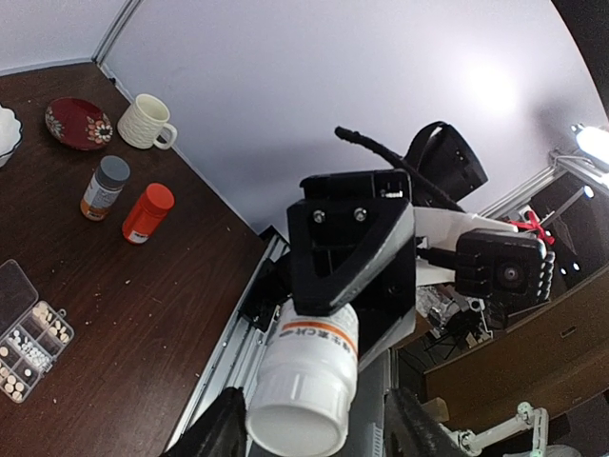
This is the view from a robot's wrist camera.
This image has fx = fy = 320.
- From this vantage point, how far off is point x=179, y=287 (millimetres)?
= 527
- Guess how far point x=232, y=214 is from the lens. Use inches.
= 30
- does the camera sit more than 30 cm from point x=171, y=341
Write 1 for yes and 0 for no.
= 1
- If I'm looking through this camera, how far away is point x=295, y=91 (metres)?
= 0.68
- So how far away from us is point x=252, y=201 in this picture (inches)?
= 33
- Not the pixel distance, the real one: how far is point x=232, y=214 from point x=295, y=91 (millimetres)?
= 331
